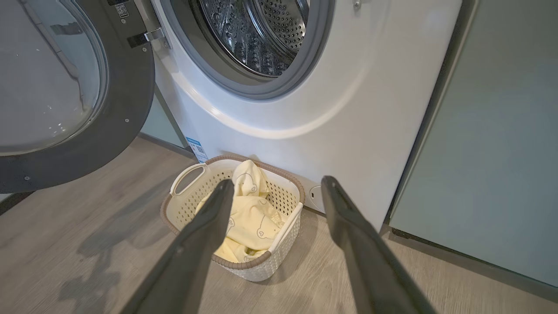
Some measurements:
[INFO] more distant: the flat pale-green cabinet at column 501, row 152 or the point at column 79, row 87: the point at column 79, row 87
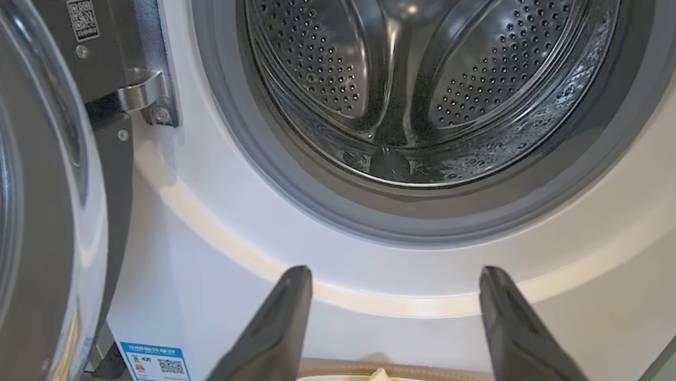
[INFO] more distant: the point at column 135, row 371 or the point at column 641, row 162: the point at column 135, row 371
